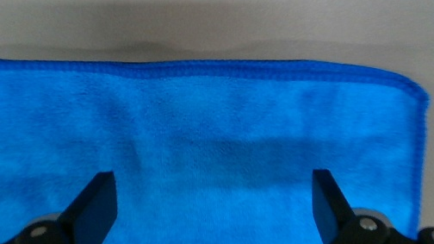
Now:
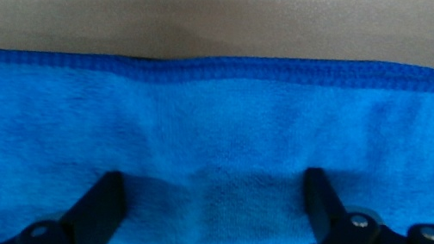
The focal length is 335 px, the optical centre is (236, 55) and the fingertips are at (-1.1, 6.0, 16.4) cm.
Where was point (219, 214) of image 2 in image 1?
[194, 176]
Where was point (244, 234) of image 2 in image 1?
[213, 191]
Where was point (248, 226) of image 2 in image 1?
[215, 185]
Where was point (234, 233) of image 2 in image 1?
[205, 190]
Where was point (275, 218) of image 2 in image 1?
[235, 179]
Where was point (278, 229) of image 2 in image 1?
[238, 187]
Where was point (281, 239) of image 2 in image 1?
[240, 194]
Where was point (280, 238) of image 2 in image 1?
[240, 194]
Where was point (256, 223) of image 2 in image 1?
[221, 183]
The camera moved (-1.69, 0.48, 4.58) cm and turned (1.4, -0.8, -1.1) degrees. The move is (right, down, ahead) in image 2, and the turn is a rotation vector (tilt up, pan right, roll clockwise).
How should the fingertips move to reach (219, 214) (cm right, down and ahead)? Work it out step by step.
Same point in image 1: (194, 176)
Lens distortion: small
Without the rotation = (194, 176) rotated by (-1.4, 0.8, 1.1) degrees = (196, 184)
Disparity in y = 184 - 214 = -30 px
Pixels from centre = 184 - 55 = 129 px
Depth = (focal length * move down - pixels from centre * move ahead) / disparity = (335 * 0.48 - 129 * 4.58) / (-30) = (160.8 - 590.82) / (-30) = -430.02 / (-30) = 14.3 cm
Right of the camera = (x - centre x) * depth / focal length = (219 - 236) * 14.3 / 335 = -0.7 cm
Down from the camera = (y - centre y) * depth / focal length = (214 - 55) * 14.3 / 335 = 6.8 cm
From the fingertips = (right, down, depth) - fingertips = (-0.7, 6.8, 14.3) - (-1.1, 6.0, 16.4) = (0.4, 0.8, -2.1) cm
Would the fingertips close on that exact spot? yes
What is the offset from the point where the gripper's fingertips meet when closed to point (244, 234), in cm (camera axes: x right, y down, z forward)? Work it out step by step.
Same point in image 1: (213, 191)
Lens distortion: small
Without the rotation = (213, 191) rotated by (-1.4, 0.8, 1.1) degrees = (215, 200)
Disparity in y = 200 - 234 = -34 px
Pixels from centre = 200 - 55 = 145 px
Depth = (focal length * move down - pixels from centre * move ahead) / disparity = (335 * 0.48 - 145 * 4.58) / (-34) = (160.8 - 664.1) / (-34) = -503.3 / (-34) = 14.8 cm
Right of the camera = (x - centre x) * depth / focal length = (244 - 236) * 14.8 / 335 = 0.4 cm
Down from the camera = (y - centre y) * depth / focal length = (234 - 55) * 14.8 / 335 = 7.9 cm
From the fingertips = (right, down, depth) - fingertips = (0.4, 7.9, 14.8) - (-1.1, 6.0, 16.4) = (1.5, 1.9, -1.6) cm
Would the fingertips close on that exact spot? no
